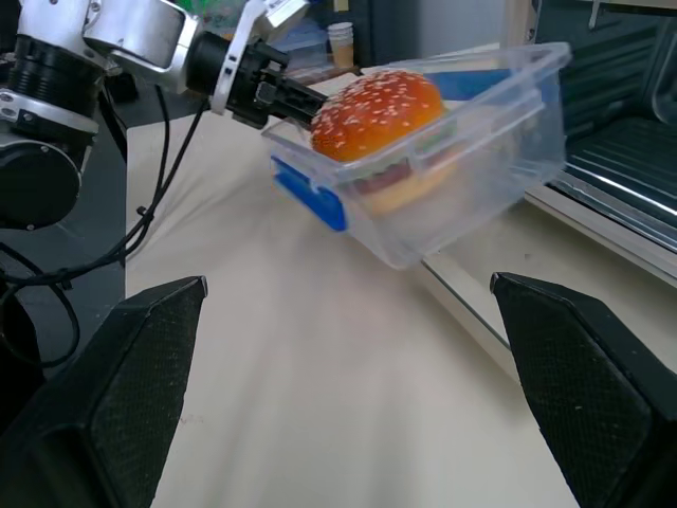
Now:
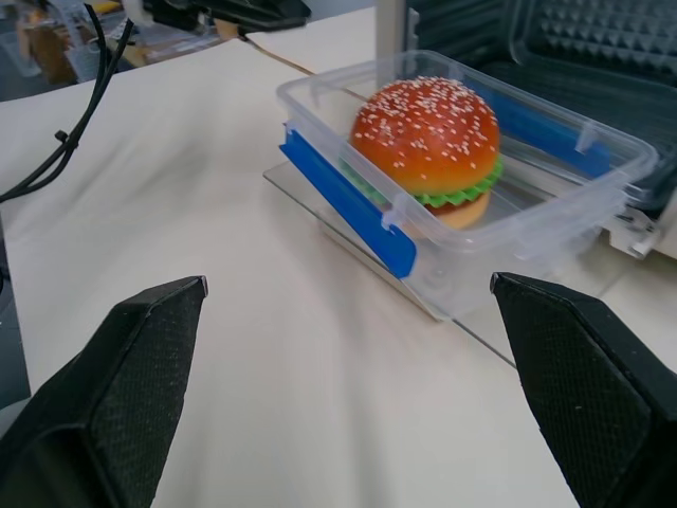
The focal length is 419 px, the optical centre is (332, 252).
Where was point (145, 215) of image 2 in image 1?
[241, 249]
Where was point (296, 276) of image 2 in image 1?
[379, 340]
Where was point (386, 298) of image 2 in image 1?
[474, 383]
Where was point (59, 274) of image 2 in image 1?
hidden
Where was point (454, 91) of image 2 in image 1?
moved
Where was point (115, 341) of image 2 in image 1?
on the gripper
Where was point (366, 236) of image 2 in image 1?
moved
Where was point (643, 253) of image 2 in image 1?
out of view
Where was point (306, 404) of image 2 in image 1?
[371, 492]
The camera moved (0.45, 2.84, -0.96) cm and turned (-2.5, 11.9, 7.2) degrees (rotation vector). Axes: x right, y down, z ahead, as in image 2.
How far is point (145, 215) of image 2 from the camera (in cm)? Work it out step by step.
In image 1: (241, 249)
Lens distortion: small
Corrected for the turn = (241, 249) rotated by (2.5, -11.9, -7.2) degrees = (143, 248)
Shift in y = 248 - 215 = 33 px
Pixels from centre = 248 - 252 = -4 px
Depth = (focal length * move down - pixels from centre * move ahead) / shift = (419 * 2.84 - (-4) * (-0.96)) / 33 = (1189.96 - 3.84) / 33 = 1186.12 / 33 = 35.9 cm
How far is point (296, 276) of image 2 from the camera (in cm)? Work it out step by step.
In image 1: (379, 340)
Lens distortion: small
Corrected for the turn = (379, 340) rotated by (2.5, -11.9, -7.2) degrees = (301, 320)
Shift in y = 320 - 276 = 44 px
Pixels from centre = 320 - 252 = 68 px
Depth = (focal length * move down - pixels from centre * move ahead) / shift = (419 * 2.84 - 68 * (-0.96)) / 44 = (1189.96 - (-65.28)) / 44 = 1255.24 / 44 = 28.5 cm
